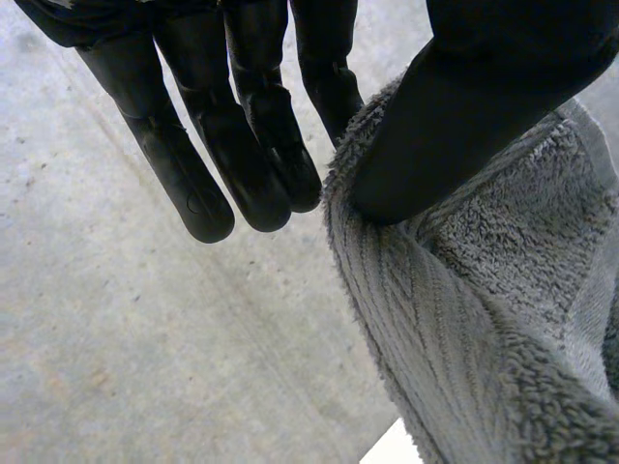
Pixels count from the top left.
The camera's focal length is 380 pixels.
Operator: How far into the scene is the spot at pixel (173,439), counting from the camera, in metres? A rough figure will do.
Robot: 0.63m
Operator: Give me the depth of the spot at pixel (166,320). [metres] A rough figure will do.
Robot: 0.68m
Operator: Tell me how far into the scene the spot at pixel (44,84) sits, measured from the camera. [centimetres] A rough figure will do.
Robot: 74cm
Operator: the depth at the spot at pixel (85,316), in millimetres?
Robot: 645mm
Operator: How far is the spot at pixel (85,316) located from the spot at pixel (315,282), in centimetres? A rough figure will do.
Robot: 42cm
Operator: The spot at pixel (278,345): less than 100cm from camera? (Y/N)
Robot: Y
